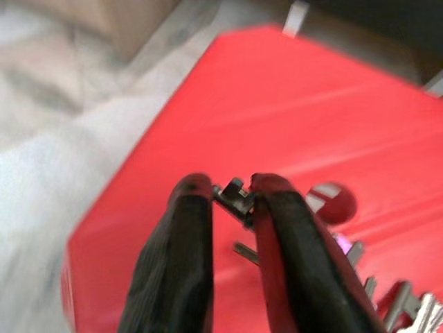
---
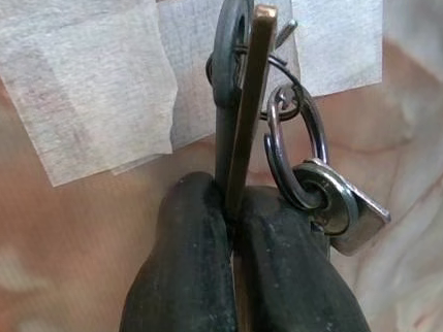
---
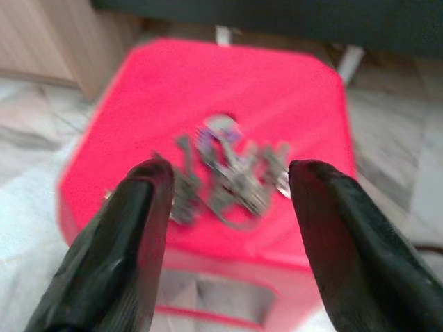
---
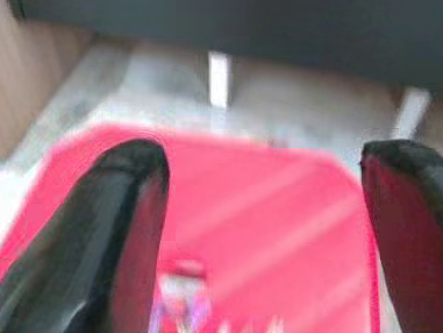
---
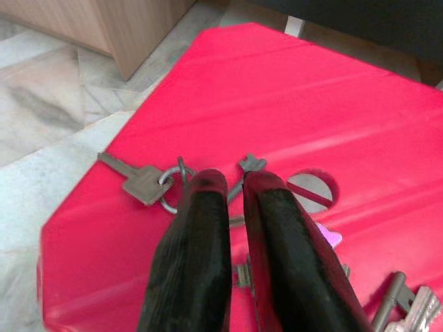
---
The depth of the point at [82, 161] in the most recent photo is 26.3 in.
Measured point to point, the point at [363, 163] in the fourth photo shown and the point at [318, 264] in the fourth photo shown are 9.3 in apart.
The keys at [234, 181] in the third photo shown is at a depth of 9.2 in.
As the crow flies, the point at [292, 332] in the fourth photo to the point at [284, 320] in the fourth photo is 0.3 in.
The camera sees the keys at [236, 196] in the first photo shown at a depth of 4.0 in.
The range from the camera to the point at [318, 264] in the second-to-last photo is 12.8 in.
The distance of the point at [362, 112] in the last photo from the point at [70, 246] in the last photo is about 8.1 in.
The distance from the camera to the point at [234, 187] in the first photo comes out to 4.0 in.
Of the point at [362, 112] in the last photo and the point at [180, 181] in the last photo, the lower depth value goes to the point at [180, 181] in the last photo.
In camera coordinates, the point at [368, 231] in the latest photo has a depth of 6.2 in.
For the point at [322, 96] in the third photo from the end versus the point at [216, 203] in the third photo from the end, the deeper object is the point at [322, 96] in the third photo from the end.
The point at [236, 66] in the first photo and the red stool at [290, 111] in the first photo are 2.2 in apart.
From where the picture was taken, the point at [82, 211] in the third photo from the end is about 9.2 in away.
